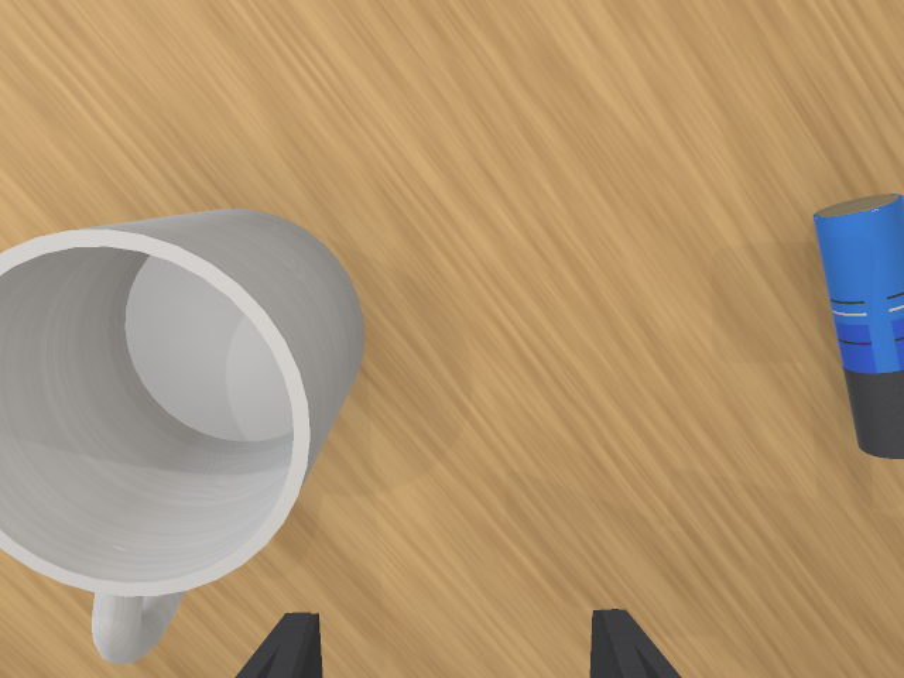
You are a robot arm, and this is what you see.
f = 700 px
The displacement from the fingertips to the battery near x=869, y=312 in the end-effector frame is 10.9 centimeters right, 4.0 centimeters up and 8.2 centimeters forward.
Straight-line range from the fingertips to the mug near x=164, y=403: 13.0 centimeters.
Right now, the spot at x=383, y=455 is 10.5 centimeters from the gripper tips.
